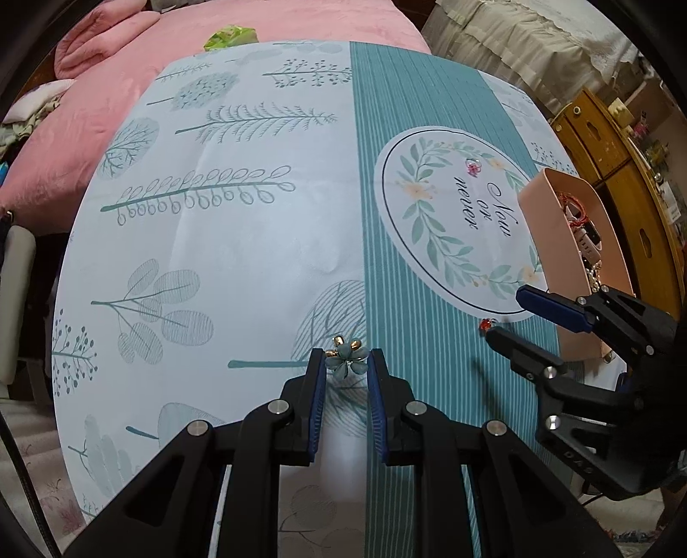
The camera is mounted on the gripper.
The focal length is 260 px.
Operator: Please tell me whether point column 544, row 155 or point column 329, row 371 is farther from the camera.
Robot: point column 544, row 155
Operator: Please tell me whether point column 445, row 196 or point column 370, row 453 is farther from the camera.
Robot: point column 445, row 196
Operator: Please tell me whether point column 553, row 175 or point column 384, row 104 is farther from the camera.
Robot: point column 384, row 104
